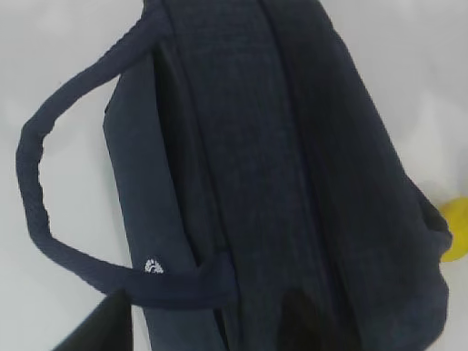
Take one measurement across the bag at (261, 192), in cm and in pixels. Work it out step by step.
True span ≈ 15.9 cm
Edges: (94, 287), (382, 124)
Apparent span = sqrt((382 - 94)^2 + (287 - 124)^2) = 331 px
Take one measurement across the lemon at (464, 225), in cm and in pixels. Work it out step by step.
True span ≈ 5.4 cm
Edges: (462, 196), (466, 254)
Apparent span = sqrt((466 - 462)^2 + (254 - 196)^2) = 58 px
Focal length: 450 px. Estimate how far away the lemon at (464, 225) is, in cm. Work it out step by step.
Distance = focal length * true span / apparent span = 450 * 5.4 / 58 = 41.9 cm
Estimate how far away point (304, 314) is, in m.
0.10
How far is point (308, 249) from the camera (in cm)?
19.1
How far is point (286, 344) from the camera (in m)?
0.11
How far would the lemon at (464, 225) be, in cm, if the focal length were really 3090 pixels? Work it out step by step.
Distance = focal length * true span / apparent span = 3090 * 5.4 / 58 = 287.7 cm
